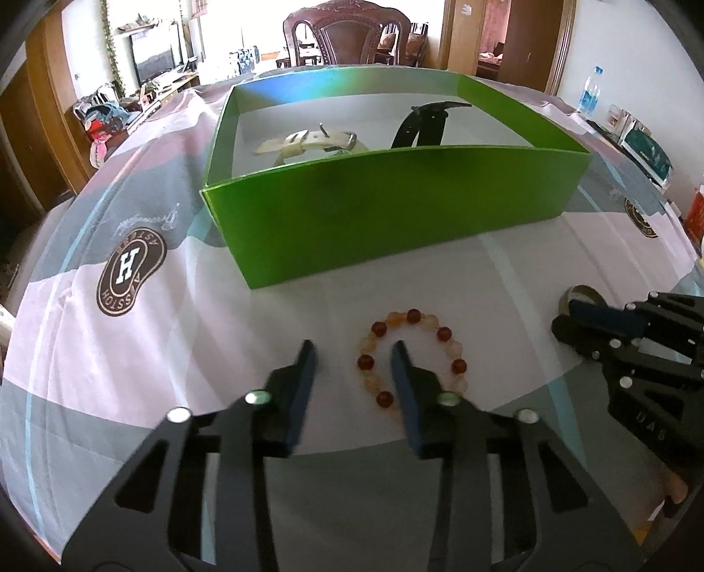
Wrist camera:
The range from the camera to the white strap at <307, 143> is 5.5 in.
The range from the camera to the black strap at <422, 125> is 5.9 in.
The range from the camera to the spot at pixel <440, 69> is 65.0 in.
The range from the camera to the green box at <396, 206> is 5.2 in.
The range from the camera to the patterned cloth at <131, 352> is 4.8 in.
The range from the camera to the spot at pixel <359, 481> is 3.7 in.
